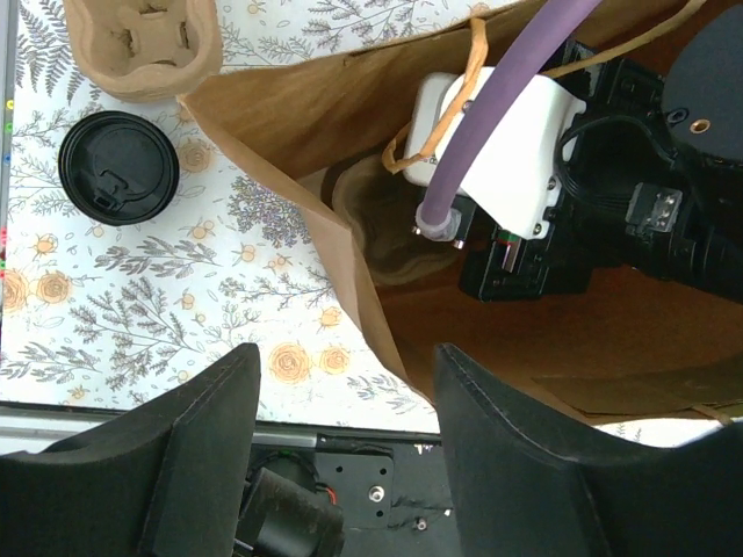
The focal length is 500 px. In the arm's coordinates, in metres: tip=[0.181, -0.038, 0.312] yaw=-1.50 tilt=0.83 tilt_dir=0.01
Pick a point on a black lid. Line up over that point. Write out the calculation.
Black lid: pixel (120, 163)
Spot straight below the gripper: (333, 291)
Gap right in the image ≈ -0.181 m
Gap up in the image ≈ 0.110 m
Image right, in the arm's axes = (cos(yaw), sin(yaw)) = (cos(-1.50), sin(-1.50)) = (0.071, -0.997)
Image up, in the arm's axes = (-sin(yaw), cos(yaw)) = (0.997, 0.071)
Move = gap right × image right + gap up × image up = -0.181 × (0.071, -0.997) + 0.110 × (0.997, 0.071) = (0.097, 0.188) m
Goal = tip + move = (0.181, -0.038) + (0.097, 0.188) = (0.278, 0.150) m
Length of the move = √(0.097² + 0.188²) = 0.212 m
Lined up before moving (within 0.02 m)? 0.212 ≥ 0.02, so no
